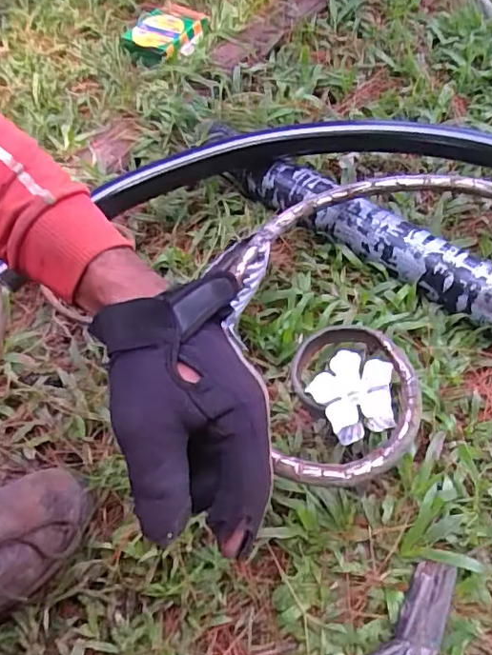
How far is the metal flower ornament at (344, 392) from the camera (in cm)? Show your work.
Endpoints: (345, 348), (345, 446)
Actual size ≈ 9.5 cm
Size in pixels = 446 - 348 = 98 px
Focal length ≈ 550 px
Distance = focal length × actual size / size in pixels = 550 × 9.5 / 98 = 53.3 cm
